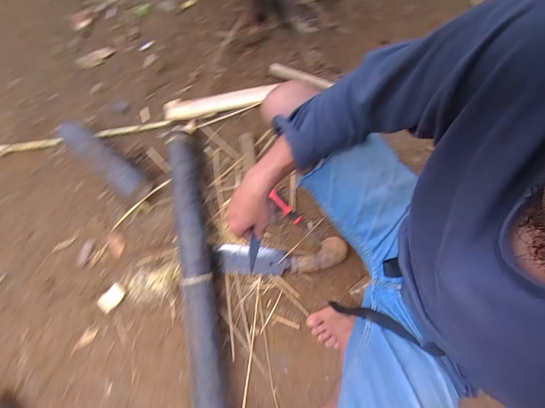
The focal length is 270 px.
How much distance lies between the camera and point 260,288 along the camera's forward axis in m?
0.742

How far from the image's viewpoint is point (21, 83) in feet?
3.095

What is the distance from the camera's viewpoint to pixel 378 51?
0.361 meters

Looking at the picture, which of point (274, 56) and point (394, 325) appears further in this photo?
point (274, 56)

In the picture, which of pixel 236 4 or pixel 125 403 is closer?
pixel 125 403

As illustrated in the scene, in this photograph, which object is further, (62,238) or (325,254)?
(62,238)

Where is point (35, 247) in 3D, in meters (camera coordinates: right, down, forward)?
(-0.692, 0.126, 0.801)

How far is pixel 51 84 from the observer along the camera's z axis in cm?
97.0

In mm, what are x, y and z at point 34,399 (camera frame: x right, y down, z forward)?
(-581, 479, 671)

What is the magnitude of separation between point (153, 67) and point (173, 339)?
2.677 feet

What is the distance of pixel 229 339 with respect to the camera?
2.326 feet

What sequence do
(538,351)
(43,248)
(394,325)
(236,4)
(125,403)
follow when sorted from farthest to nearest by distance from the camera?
(236,4) > (43,248) > (125,403) > (394,325) > (538,351)

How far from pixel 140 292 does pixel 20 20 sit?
1.180 meters

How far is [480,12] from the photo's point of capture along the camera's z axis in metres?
0.204

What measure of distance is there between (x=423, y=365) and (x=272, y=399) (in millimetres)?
428

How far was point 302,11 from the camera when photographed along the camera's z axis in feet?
2.960

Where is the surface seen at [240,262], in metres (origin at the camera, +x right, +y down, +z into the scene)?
(-0.088, 0.163, 0.762)

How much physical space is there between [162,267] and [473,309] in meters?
0.717

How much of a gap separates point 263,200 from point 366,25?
3.016ft

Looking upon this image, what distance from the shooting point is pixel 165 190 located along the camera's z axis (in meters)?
0.801

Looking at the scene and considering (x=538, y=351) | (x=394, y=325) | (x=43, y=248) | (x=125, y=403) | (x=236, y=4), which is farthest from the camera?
(x=236, y=4)

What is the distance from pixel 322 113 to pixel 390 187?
0.186 metres

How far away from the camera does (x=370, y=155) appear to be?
0.479 m
